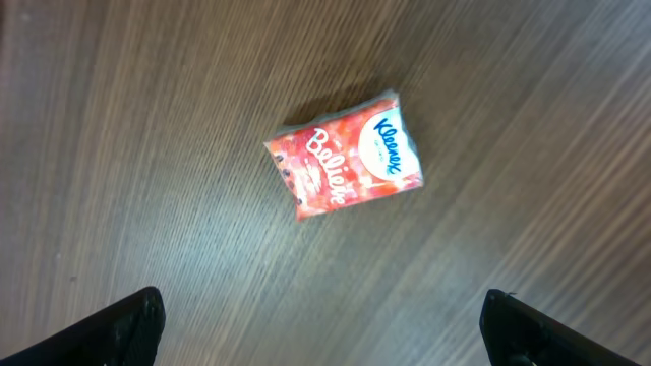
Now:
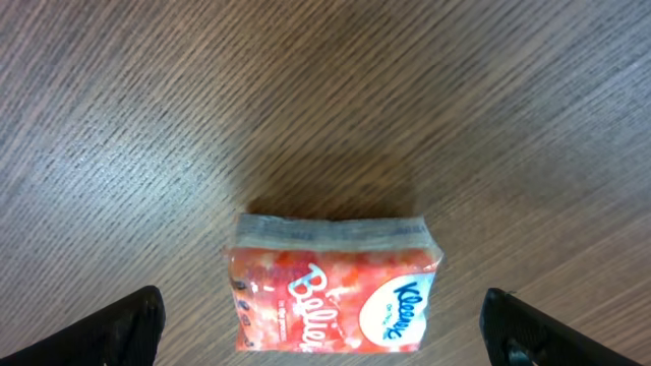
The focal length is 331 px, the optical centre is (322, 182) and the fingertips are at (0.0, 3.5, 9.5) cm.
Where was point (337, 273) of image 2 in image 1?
[332, 128]
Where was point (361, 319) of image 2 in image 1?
[361, 157]
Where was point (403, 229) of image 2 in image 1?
[375, 98]
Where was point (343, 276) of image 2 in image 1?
[336, 128]
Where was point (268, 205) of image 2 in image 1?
[292, 124]
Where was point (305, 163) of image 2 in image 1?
[304, 86]
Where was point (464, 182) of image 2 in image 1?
[416, 59]
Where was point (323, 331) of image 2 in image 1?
[341, 175]
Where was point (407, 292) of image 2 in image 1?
[383, 127]
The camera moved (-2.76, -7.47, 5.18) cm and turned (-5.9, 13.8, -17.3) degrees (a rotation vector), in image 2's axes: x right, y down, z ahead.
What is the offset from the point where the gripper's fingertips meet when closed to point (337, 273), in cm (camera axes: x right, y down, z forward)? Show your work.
Match in image 1: (332, 128)
Lens distortion: small
With the camera's turn undone = (332, 128) rotated by (5.9, -13.8, 17.3) degrees = (273, 85)
Shift in y = 85 - 273 = -188 px
Pixels from centre = 85 - 182 = -97 px
Depth = (focal length * move down - pixels from centre * move ahead) / shift = (331 * (-7.47) - (-97) * 5.18) / (-188) = (-2472.57 - (-502.46)) / (-188) = -1970.11 / (-188) = 10.5 cm
Right of the camera = (x - centre x) * depth / focal length = (337 - 322) * 10.5 / 331 = 0.5 cm
Down from the camera = (y - centre y) * depth / focal length = (273 - 182) * 10.5 / 331 = 2.9 cm
Offset = (right, down, depth) - fingertips = (0.5, 2.9, 10.5) - (0.0, 3.5, 9.5) = (0.5, -0.6, 1.0) cm
If I closed now, would that point be between the fingertips? maybe
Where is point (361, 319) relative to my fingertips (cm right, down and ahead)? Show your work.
Match in image 1: (361, 157)
Lens distortion: small
With the camera's turn undone = (361, 157) rotated by (5.9, -13.8, 17.3) degrees = (293, 124)
Shift in y = 124 - 319 = -195 px
Pixels from centre = 124 - 182 = -58 px
Depth = (focal length * move down - pixels from centre * move ahead) / shift = (331 * (-7.47) - (-58) * 5.18) / (-195) = (-2472.57 - (-300.44)) / (-195) = -2172.13 / (-195) = 11.1 cm
Right of the camera = (x - centre x) * depth / focal length = (361 - 322) * 11.1 / 331 = 1.3 cm
Down from the camera = (y - centre y) * depth / focal length = (319 - 182) * 11.1 / 331 = 4.6 cm
Offset = (right, down, depth) - fingertips = (1.3, 4.6, 11.1) - (0.0, 3.5, 9.5) = (1.3, 1.1, 1.6) cm
If I closed now, would that point be between the fingertips? maybe
